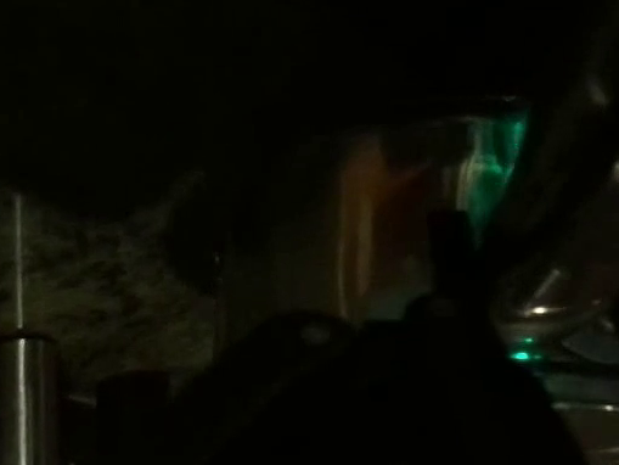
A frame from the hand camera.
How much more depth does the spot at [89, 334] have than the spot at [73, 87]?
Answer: about 0.159 m
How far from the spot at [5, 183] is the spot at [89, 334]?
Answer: about 0.138 m
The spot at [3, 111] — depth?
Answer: about 0.298 m
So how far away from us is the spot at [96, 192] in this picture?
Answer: about 0.346 m
